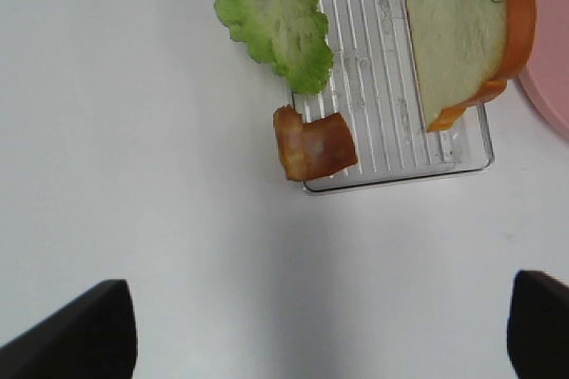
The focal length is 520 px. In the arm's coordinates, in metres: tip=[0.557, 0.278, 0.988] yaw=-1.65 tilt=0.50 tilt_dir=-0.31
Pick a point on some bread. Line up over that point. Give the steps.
Bread: pixel (472, 11)
Going straight down, the gripper lands at: (265, 262)
Gap right in the picture ≈ 0.114 m
Gap up in the picture ≈ 0.153 m
Picture right, in the arm's axes = (cos(yaw), sin(yaw)) = (cos(-1.65), sin(-1.65)) = (-0.079, -0.997)
Picture up, in the arm's axes = (-sin(yaw), cos(yaw)) = (0.997, -0.079)
Move = gap right × picture right + gap up × picture up = 0.114 × (-0.079, -0.997) + 0.153 × (0.997, -0.079) = (0.144, -0.126) m
New position = tip + move = (0.557, 0.278) + (0.144, -0.126) = (0.701, 0.152) m
Length of the move = √(0.144² + (-0.126)²) = 0.191 m
Already lined up (within 0.02 m)? 0.191 ≥ 0.02, so no
